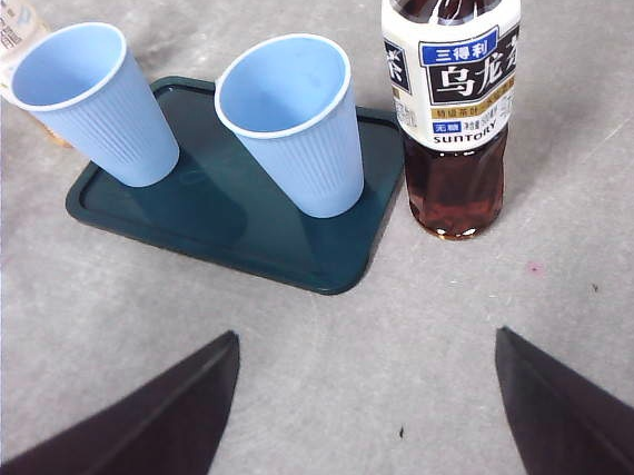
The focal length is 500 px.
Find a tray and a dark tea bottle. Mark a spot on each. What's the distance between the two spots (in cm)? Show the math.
Tray: at (218, 210), depth ≈ 38.6 cm
Dark tea bottle: at (451, 12), depth ≈ 19.6 cm
Offset in the image plane ≈ 16.3 cm
Depth offset = 38.6 − 19.6 = 19.0 cm
Straight-line distance = √(offset in the image plane² + depth offset²) = √(16.3² + 19.0²) = 25.0 cm
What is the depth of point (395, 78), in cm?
23.5
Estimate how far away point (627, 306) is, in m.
0.299
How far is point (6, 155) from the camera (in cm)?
46.6
